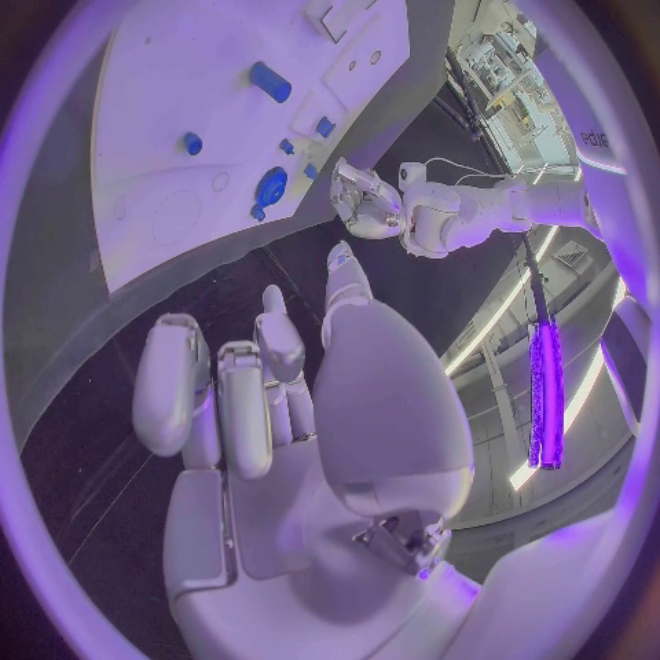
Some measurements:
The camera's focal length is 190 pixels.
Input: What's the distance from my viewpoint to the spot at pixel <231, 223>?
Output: Maybe 25.6cm.
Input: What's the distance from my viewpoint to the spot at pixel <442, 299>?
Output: Maybe 104.7cm.
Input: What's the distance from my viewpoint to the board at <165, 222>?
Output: Maybe 14.3cm.
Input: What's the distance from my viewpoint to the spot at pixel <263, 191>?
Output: Maybe 24.2cm.
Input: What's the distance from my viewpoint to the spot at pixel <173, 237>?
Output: Maybe 16.9cm.
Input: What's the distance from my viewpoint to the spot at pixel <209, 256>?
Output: Maybe 27.0cm.
